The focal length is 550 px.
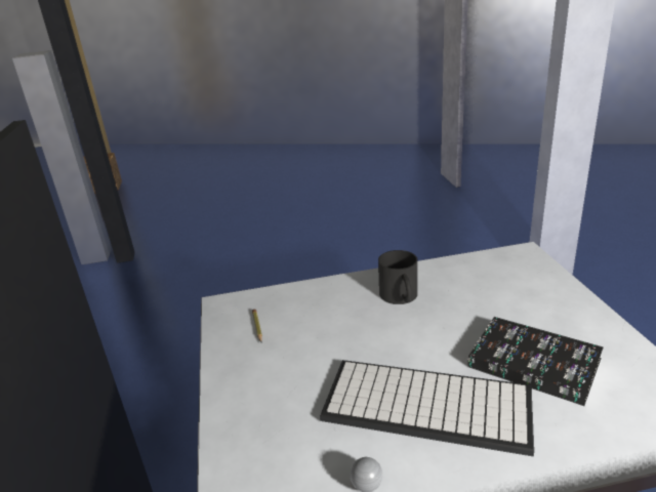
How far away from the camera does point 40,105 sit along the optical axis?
250.5 centimetres

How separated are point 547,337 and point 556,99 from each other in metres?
1.38

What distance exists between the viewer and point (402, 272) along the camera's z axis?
103.8 cm

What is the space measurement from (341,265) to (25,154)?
187.2cm

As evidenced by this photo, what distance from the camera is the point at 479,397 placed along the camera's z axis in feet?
2.68

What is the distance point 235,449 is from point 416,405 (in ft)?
0.89

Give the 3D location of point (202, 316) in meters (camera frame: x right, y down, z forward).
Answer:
(-0.251, 0.140, 1.091)

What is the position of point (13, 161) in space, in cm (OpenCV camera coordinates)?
(-49.7, -13.4, 86.5)

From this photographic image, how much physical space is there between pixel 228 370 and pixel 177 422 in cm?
103.7

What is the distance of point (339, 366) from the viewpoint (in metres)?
0.91

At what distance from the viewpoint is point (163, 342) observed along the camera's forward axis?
7.357 feet

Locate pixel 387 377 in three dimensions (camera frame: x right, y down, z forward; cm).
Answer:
(9.6, 21.0, 87.3)

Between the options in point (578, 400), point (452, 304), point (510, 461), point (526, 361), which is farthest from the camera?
point (452, 304)

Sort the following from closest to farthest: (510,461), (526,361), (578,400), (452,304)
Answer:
1. (510,461)
2. (578,400)
3. (526,361)
4. (452,304)

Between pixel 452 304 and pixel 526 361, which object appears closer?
pixel 526 361

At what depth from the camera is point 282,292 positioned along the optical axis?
3.754ft

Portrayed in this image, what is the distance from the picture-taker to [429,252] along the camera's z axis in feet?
8.95

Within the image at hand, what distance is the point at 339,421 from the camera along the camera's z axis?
0.81m

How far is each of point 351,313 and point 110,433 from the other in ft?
1.84

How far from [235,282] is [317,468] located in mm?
1927

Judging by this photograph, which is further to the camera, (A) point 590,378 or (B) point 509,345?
(B) point 509,345

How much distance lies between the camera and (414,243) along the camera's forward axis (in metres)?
2.82

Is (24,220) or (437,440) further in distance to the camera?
(24,220)
